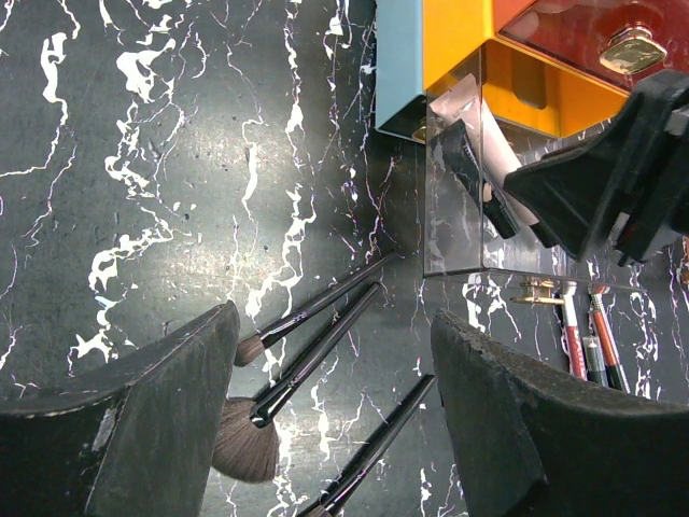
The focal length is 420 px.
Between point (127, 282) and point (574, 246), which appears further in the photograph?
point (127, 282)

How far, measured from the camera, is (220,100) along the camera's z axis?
33.5 cm

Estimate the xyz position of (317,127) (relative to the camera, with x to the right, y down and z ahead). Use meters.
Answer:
(-0.017, -0.117, 0.370)

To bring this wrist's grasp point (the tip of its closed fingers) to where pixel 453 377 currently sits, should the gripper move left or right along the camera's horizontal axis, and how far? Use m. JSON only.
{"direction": "right", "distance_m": 0.034}

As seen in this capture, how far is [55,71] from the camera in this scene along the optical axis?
0.943 feet

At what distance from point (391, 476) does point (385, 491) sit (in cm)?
1.2

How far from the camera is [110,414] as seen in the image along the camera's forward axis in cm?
6.8

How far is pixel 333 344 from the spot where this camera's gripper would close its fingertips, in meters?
0.192

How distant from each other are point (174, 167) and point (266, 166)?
0.233ft

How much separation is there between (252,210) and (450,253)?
15.5 centimetres

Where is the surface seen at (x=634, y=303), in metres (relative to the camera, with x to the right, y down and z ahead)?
(0.381, 0.053, 0.533)

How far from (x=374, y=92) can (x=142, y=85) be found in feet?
0.672

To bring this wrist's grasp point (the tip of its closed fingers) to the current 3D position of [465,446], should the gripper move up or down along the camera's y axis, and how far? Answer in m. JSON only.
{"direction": "down", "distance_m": 0.028}

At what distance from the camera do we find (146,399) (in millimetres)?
81

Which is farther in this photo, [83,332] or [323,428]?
[323,428]

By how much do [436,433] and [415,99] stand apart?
28.7 centimetres

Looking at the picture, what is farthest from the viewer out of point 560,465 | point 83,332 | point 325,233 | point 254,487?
point 325,233

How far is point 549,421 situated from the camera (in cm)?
6.4

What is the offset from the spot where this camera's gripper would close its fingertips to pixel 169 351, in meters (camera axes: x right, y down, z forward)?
(-0.037, 0.002, -0.052)

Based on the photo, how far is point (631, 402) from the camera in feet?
0.217

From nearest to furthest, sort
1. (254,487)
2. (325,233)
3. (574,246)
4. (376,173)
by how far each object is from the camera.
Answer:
(574,246) → (254,487) → (325,233) → (376,173)

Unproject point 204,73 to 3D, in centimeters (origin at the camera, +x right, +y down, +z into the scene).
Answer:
(-10.5, -14.9, 33.3)

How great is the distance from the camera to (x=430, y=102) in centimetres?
32.6

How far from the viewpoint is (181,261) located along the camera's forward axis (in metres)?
0.305

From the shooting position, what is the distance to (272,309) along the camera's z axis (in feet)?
1.081

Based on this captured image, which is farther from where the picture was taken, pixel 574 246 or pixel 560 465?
pixel 574 246

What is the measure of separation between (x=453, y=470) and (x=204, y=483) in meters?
0.327
